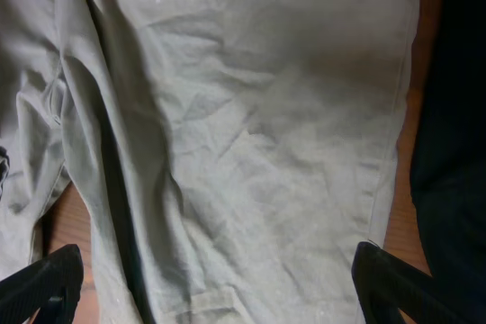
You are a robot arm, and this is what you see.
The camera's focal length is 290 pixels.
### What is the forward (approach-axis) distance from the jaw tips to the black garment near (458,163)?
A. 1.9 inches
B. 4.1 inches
B. 4.1 inches

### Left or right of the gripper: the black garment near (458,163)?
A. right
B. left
A. right

